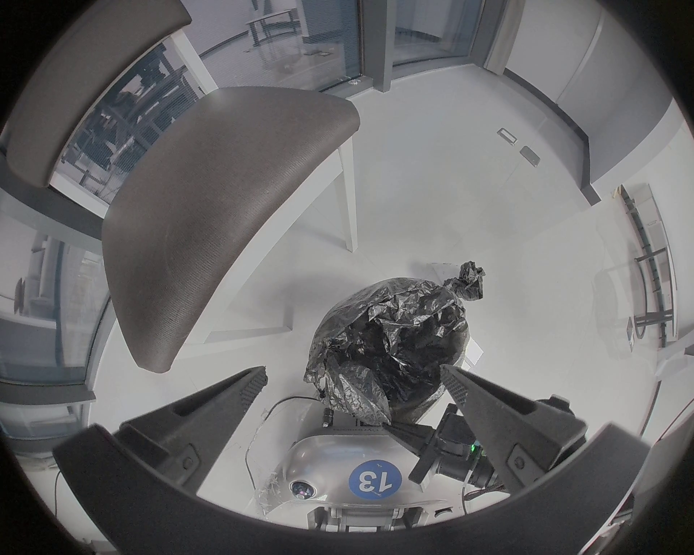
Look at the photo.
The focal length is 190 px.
true distance the point at (225, 287) to the point at (282, 284)	15.5 inches
distance camera to the point at (262, 336)	14.8 inches
how much farther the point at (282, 284) is than the point at (467, 277)	7.0 inches
spatial distance the point at (262, 336) to the point at (339, 340)	8.2 inches
